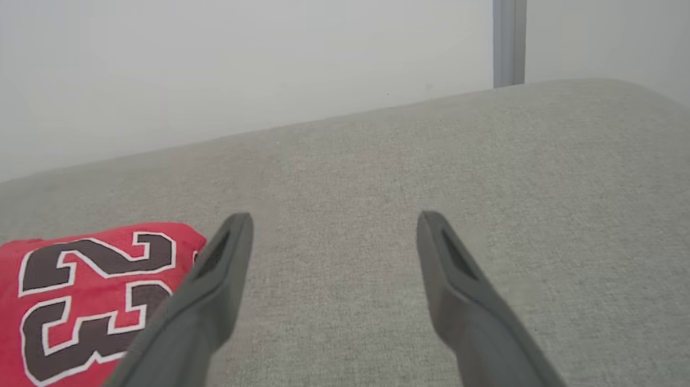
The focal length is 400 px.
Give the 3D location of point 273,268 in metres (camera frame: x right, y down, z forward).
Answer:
(-0.049, 0.051, 0.282)

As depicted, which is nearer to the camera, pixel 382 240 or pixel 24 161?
pixel 382 240

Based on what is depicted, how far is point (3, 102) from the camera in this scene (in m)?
0.641

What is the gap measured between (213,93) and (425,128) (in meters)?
0.394

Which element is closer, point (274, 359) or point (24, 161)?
point (274, 359)

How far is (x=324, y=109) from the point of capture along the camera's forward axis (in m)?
0.668

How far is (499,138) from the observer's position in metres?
0.373

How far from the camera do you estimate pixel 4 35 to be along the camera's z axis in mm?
577

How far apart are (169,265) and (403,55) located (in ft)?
1.645

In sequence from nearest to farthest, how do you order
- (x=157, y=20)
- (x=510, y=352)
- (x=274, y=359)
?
(x=510, y=352)
(x=274, y=359)
(x=157, y=20)

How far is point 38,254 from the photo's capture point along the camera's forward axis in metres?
0.232

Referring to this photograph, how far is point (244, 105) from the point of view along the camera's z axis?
0.661 metres

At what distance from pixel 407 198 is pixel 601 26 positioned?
560 millimetres

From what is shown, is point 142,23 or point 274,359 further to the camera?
point 142,23

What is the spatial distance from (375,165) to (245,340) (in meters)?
0.184

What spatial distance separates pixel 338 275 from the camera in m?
0.269

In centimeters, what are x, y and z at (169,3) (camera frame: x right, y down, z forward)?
(-26.1, -28.2, 56.4)

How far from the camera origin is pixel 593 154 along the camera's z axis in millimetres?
336

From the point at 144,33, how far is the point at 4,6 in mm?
214

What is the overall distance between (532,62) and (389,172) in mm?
469

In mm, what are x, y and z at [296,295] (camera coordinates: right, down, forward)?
(-31, 64, 262)

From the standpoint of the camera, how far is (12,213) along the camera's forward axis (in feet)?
1.456

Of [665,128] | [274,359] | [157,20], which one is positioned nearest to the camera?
[274,359]
